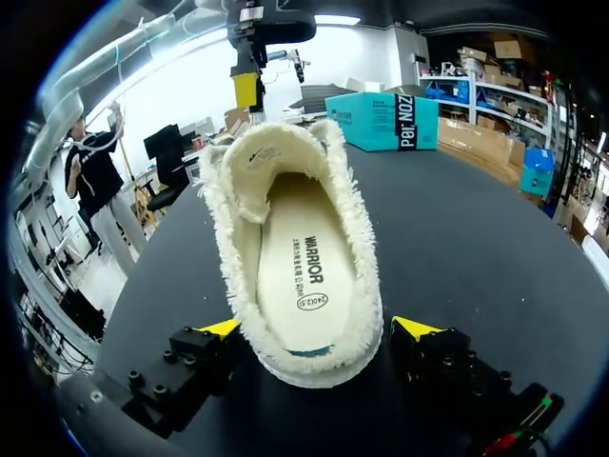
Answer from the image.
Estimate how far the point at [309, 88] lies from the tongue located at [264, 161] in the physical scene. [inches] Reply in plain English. Just about 124.1 inches.
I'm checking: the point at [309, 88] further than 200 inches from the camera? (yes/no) no
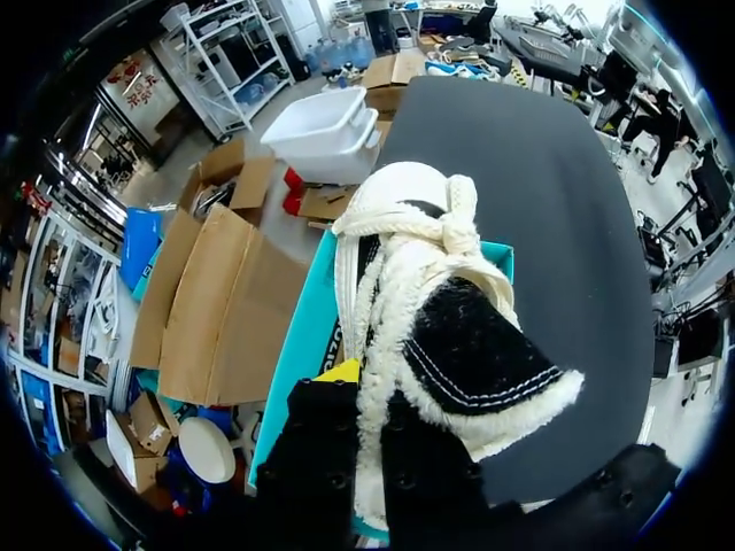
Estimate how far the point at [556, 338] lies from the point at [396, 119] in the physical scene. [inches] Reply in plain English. Just about 25.3 inches.
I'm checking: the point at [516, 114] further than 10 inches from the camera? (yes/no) yes
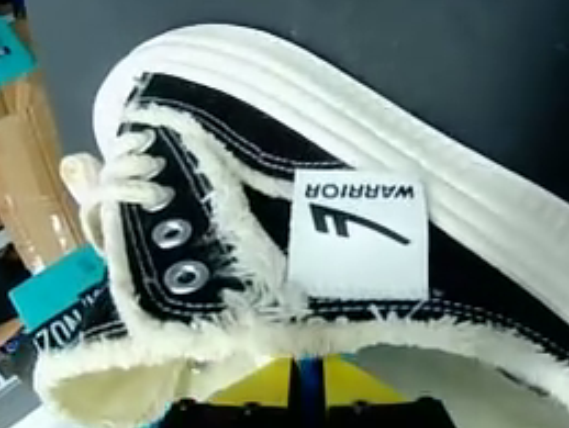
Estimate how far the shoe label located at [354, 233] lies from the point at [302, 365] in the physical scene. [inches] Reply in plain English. Just about 1.4 inches.
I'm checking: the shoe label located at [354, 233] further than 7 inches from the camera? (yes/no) no
